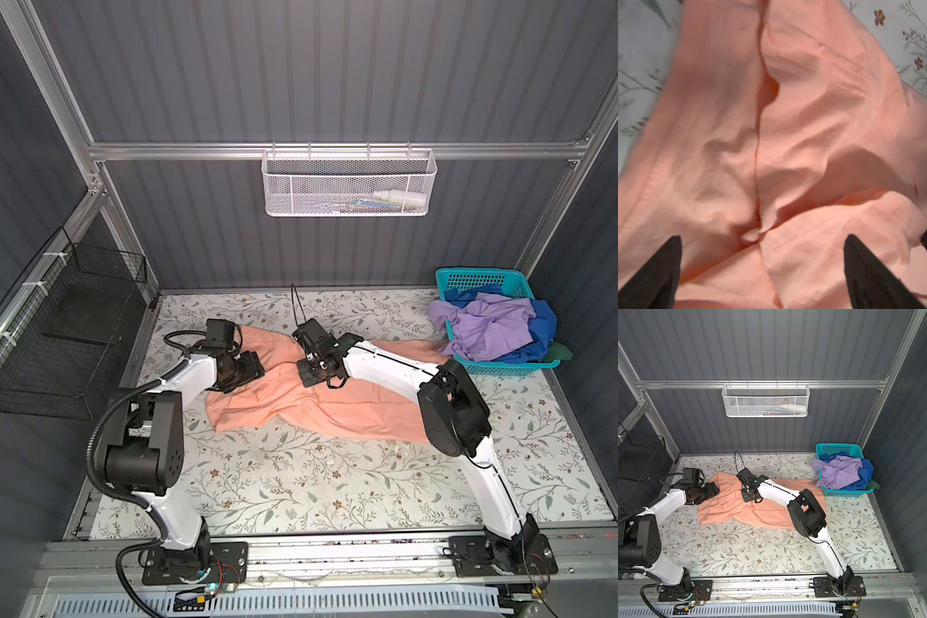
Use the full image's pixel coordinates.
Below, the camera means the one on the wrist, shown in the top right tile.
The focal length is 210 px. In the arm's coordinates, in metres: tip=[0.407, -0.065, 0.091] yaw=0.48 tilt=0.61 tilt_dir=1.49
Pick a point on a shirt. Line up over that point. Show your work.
Shirt: pixel (754, 103)
Where the gripper would land: (725, 201)
Offset right in the picture ≈ 0.023 m
Offset up in the picture ≈ 0.073 m
Picture right, in the arm's axes = (cos(yaw), sin(yaw)) = (cos(0.48), sin(0.48)) = (0.887, 0.462)
Picture up, in the arm's axes = (-sin(yaw), cos(yaw)) = (-0.462, 0.887)
Move = offset right · picture right + offset up · picture up = 0.023 · (0.887, 0.462) + 0.073 · (-0.462, 0.887) = (-0.013, 0.075) m
Goal = tip + move = (0.407, -0.065) + (-0.013, 0.075) = (0.394, 0.010) m
Distance to move = √((-0.013)² + 0.075²) = 0.076 m
Lined up before the move (within 0.02 m)? 0.076 ≥ 0.02, so no
